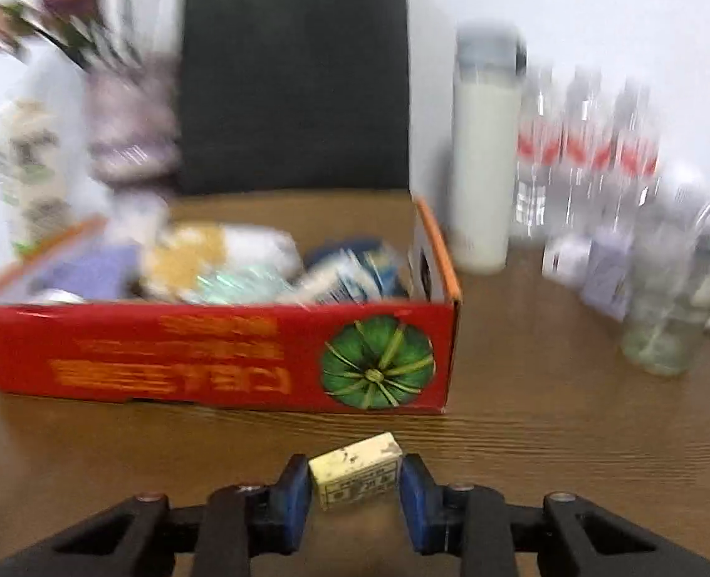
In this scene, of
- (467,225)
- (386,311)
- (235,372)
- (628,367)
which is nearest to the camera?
(386,311)

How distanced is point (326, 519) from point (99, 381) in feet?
0.535

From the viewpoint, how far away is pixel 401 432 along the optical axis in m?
0.232

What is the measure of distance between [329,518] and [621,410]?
186 millimetres

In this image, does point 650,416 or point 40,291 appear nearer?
point 650,416

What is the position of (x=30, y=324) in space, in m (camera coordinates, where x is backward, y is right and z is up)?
(-0.231, -0.195, -0.014)

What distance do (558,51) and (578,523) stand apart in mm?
557

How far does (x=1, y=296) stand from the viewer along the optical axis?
0.914ft

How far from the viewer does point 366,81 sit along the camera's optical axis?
0.422 metres

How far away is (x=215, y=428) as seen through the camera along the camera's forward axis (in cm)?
23.5

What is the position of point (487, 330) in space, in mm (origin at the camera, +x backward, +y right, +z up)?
(-335, 98, -30)

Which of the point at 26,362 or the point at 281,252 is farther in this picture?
the point at 281,252

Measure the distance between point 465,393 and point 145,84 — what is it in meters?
0.463

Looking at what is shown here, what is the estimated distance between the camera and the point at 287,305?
21.9 cm

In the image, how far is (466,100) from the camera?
38.9 centimetres

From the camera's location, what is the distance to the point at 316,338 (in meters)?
0.223

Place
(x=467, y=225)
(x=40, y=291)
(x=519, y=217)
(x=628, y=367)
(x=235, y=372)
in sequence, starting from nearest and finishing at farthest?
(x=235, y=372) < (x=628, y=367) < (x=40, y=291) < (x=467, y=225) < (x=519, y=217)

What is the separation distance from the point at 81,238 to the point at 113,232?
1.31 inches

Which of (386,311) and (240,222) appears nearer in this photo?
(386,311)

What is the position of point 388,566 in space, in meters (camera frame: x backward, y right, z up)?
(-0.157, 0.013, -0.107)

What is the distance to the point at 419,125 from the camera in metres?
0.539

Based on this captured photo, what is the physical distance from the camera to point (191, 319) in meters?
0.222

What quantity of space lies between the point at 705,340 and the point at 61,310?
479 mm
